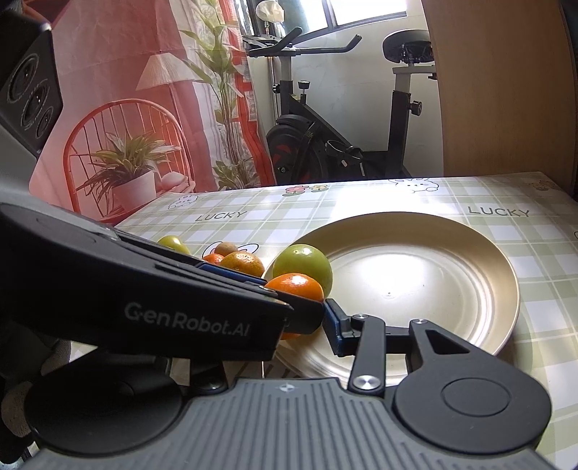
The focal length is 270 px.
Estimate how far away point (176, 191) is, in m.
0.809
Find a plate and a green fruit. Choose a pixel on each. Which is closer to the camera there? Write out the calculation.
Plate: pixel (400, 268), depth ≈ 22.0 cm
Green fruit: pixel (298, 258), depth ≈ 19.2 cm
Depths: 19.2 < 22.0
Closer to the camera: green fruit
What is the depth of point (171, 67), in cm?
72.0
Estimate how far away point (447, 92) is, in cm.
42.3
